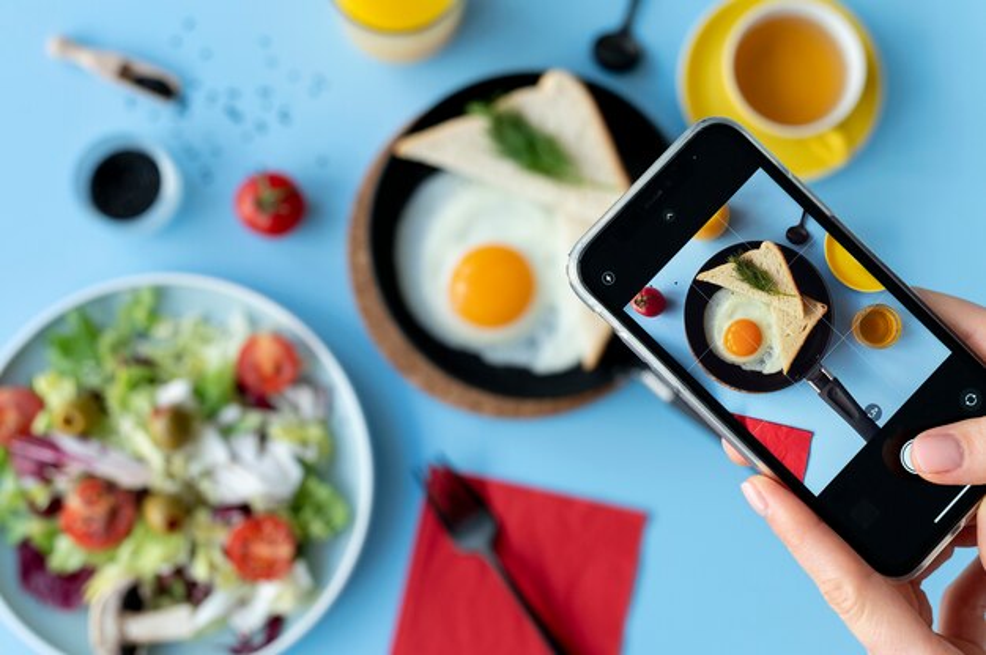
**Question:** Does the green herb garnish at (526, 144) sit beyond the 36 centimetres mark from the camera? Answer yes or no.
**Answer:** Yes

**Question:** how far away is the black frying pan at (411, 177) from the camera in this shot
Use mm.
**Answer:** 750

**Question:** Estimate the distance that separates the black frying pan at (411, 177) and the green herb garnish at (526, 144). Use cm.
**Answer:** 6.1

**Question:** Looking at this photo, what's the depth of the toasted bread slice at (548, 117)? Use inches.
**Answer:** 29.5

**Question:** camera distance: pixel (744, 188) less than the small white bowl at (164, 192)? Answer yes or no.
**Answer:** Yes

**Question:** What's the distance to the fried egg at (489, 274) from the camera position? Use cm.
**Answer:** 74.9

